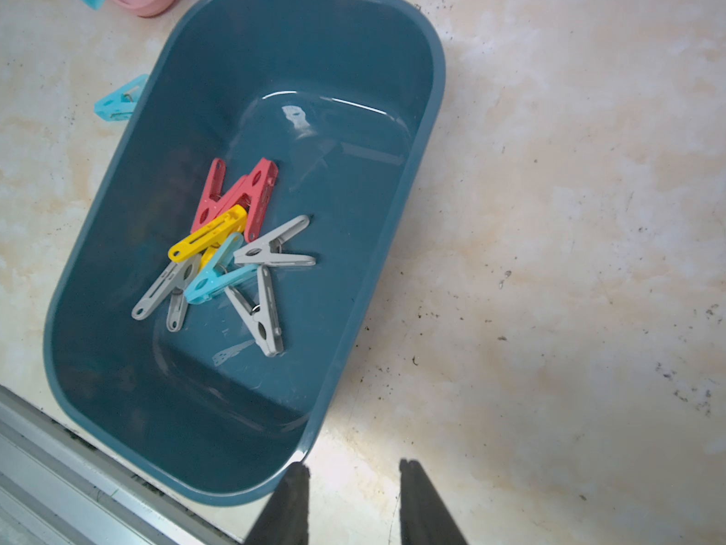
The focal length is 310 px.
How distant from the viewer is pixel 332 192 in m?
0.215

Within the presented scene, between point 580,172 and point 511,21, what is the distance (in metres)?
0.108

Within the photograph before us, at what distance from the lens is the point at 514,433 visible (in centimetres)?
16.8

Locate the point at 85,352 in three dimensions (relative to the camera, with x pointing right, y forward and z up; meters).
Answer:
(-0.165, 0.178, -0.044)

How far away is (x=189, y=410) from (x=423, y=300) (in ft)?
0.537

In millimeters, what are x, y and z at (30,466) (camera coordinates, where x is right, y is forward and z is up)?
(-244, 215, -132)

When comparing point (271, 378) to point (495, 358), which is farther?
point (271, 378)

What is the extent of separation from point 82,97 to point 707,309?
1.564 ft

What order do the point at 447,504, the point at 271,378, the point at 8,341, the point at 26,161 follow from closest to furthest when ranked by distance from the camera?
the point at 447,504 → the point at 271,378 → the point at 8,341 → the point at 26,161

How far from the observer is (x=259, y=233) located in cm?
21.9

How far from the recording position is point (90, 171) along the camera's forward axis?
0.857ft

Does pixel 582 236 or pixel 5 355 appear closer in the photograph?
pixel 582 236

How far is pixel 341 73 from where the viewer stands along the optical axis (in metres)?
0.214

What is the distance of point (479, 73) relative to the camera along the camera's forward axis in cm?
21.1

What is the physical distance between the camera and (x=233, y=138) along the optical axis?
23.7 cm

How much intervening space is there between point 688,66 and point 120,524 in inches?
17.42

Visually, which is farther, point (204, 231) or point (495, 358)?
point (204, 231)

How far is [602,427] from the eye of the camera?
0.529ft

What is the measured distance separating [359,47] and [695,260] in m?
0.217

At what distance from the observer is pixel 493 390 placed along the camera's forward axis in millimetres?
174

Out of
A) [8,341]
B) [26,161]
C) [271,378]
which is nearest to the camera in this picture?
[271,378]

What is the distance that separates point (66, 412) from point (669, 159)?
0.352 m

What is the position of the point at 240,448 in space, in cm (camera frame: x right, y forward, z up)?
(-7.2, 17.6, -9.7)
